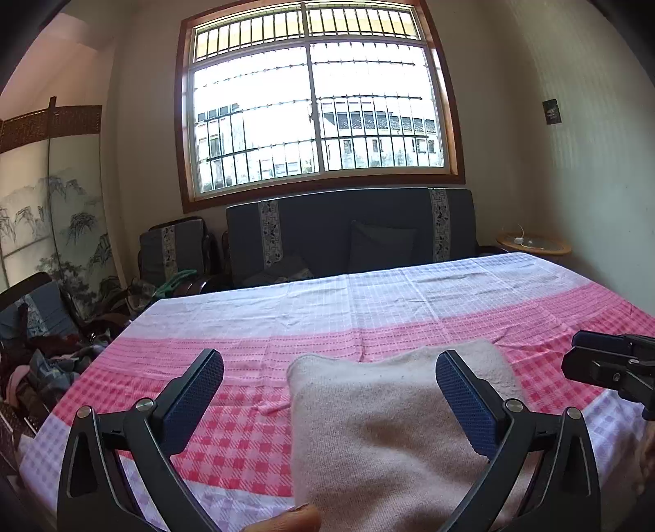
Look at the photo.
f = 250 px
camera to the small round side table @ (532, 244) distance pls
1.09 metres.

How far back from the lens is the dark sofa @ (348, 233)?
1.40 metres.

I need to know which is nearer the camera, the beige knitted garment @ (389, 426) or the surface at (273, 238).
The beige knitted garment @ (389, 426).

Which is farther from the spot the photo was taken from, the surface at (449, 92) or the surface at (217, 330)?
The surface at (449, 92).

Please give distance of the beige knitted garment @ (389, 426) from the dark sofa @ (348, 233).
1.29 metres.

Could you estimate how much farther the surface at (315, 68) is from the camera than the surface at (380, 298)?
0.92 metres.

